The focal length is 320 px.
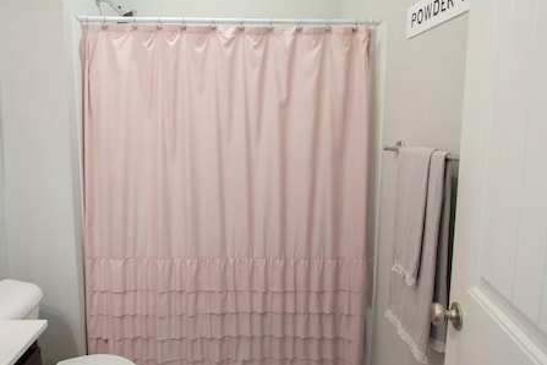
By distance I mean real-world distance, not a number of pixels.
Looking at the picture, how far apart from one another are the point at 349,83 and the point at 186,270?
1.25 metres

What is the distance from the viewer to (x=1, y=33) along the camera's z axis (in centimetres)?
129

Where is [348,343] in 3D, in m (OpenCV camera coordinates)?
(0.38, 0.85, 1.80)

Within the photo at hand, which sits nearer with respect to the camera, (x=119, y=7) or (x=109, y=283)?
(x=109, y=283)

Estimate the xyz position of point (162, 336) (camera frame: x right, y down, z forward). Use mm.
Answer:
(-594, 805, 1657)

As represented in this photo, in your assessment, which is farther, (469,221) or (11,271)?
(11,271)

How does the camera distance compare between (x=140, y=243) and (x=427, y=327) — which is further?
(x=140, y=243)

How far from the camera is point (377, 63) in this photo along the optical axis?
1.68 metres

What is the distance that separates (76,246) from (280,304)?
3.51 ft

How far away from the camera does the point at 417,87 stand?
137 cm

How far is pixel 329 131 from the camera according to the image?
165cm

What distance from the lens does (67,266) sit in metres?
1.48

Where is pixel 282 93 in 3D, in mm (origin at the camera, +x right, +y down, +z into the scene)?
(31, -440, 1603)

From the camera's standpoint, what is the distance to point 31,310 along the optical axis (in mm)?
1202

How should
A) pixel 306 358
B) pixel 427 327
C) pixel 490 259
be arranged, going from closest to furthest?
pixel 490 259 < pixel 427 327 < pixel 306 358

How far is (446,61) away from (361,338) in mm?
1390

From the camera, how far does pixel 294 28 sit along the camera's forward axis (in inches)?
62.3

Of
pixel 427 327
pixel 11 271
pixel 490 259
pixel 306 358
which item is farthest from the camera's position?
pixel 306 358

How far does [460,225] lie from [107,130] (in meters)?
1.47

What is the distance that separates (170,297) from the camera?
1638mm

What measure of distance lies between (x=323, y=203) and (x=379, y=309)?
0.63m

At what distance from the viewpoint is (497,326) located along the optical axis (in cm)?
68

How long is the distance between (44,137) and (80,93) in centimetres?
27
